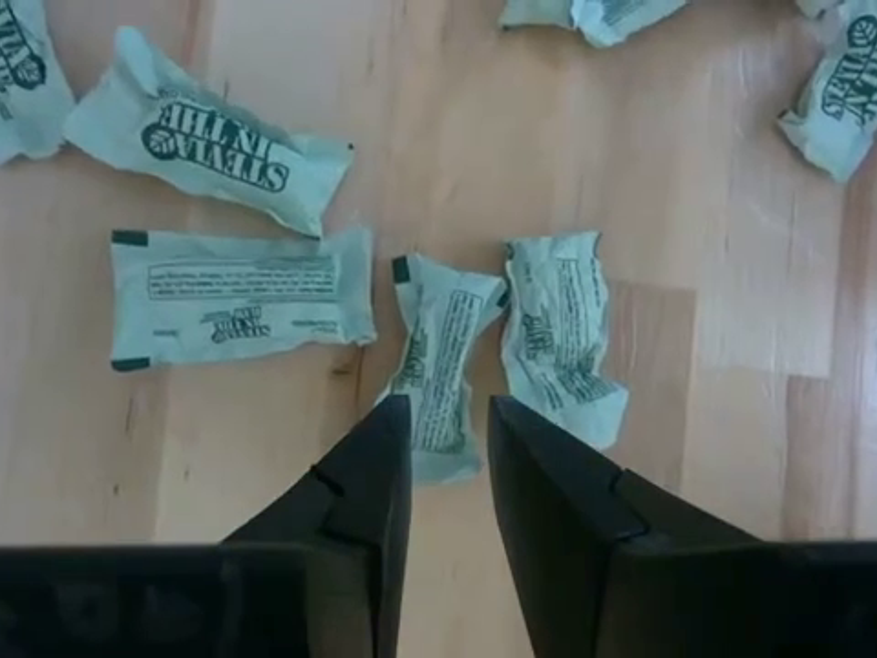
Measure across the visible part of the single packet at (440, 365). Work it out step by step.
Actual span ≈ 5.1 cm
Edges: (426, 482), (452, 266)
Apparent span = √((452 - 426)² + (482 - 266)²) = 218 px
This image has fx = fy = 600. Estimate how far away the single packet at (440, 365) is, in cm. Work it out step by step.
Distance from the camera = focal length · actual span / apparent span = 600 · 5.1 / 218 = 14.0 cm
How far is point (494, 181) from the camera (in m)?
0.152
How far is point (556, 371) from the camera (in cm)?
14.8
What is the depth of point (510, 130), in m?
0.153
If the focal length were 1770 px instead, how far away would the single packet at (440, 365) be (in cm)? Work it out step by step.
Distance from the camera = focal length · actual span / apparent span = 1770 · 5.1 / 218 = 41.4 cm
